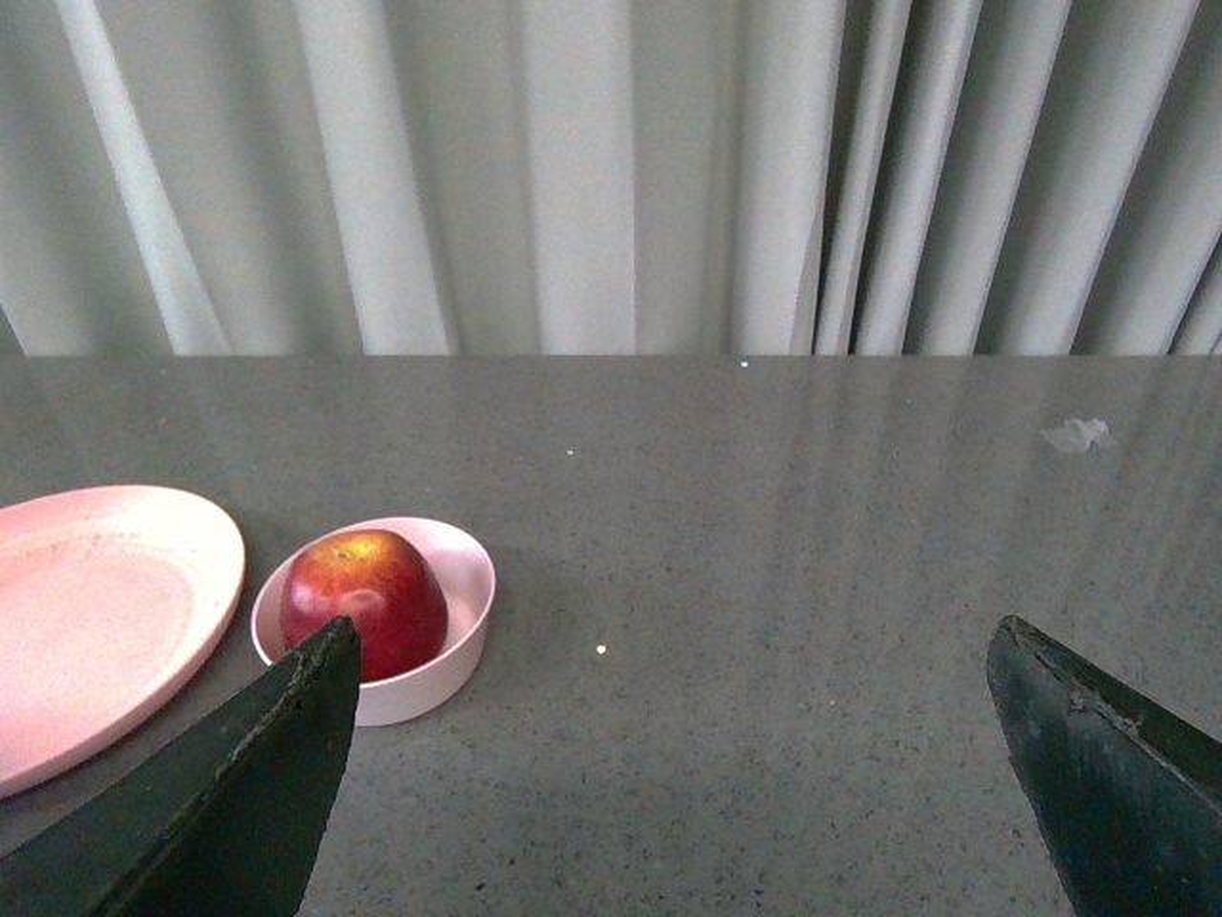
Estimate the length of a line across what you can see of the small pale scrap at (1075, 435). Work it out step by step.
True size ≈ 5.5 cm
Edges: (1043, 435), (1112, 435)
Size in pixels = 1112 - 1043 = 69 px
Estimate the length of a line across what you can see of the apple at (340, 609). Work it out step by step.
True size ≈ 7.4 cm
Edges: (282, 621), (439, 590)
Size in pixels = √((439 - 282)² + (621 - 590)²) = 160 px
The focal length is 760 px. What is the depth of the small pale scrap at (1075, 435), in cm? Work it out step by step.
Distance = focal length · true size / size in pixels = 760 · 5.5 / 69 = 60.6 cm
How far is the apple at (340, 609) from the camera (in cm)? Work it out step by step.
Distance = focal length · true size / size in pixels = 760 · 7.4 / 160 = 35.1 cm
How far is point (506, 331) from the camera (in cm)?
73.5
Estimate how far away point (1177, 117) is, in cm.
60.0
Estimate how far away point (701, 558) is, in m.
0.47
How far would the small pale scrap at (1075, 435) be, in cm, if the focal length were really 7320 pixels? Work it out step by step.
Distance = focal length · true size / size in pixels = 7320 · 5.5 / 69 = 583.5 cm
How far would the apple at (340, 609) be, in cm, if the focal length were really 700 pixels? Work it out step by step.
Distance = focal length · true size / size in pixels = 700 · 7.4 / 160 = 32.4 cm
